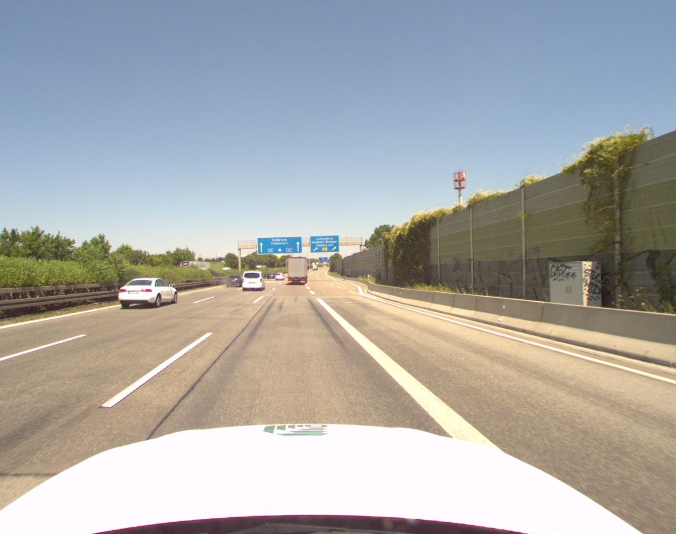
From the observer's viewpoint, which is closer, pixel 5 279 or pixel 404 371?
pixel 404 371

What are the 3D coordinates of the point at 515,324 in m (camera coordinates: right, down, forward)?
(4.80, 1.58, 11.64)

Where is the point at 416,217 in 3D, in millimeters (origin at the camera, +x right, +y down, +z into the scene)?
(4556, -2924, 24956)

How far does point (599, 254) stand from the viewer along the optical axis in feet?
38.1

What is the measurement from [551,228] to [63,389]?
13851mm

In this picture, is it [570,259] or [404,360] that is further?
[570,259]

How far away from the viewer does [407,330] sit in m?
11.1

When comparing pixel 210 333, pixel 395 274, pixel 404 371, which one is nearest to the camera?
pixel 404 371

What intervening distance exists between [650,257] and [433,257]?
1391 cm

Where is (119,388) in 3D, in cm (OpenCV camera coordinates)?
(-304, 167, 512)

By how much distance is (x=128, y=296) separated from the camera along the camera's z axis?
15683mm

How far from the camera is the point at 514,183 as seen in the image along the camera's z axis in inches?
651

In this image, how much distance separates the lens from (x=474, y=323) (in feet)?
42.3

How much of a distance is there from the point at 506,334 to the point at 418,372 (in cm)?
510

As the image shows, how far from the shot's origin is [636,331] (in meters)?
8.04

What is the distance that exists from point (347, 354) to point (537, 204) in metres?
9.87

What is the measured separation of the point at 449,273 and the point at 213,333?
48.0 ft

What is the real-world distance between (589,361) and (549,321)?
3.14 m

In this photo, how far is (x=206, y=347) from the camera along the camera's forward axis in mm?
8126

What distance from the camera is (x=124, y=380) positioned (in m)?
5.54

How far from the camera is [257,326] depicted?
1181 centimetres

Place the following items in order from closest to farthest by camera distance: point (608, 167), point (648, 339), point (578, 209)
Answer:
point (648, 339), point (608, 167), point (578, 209)

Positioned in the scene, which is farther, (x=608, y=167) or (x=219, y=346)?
(x=608, y=167)
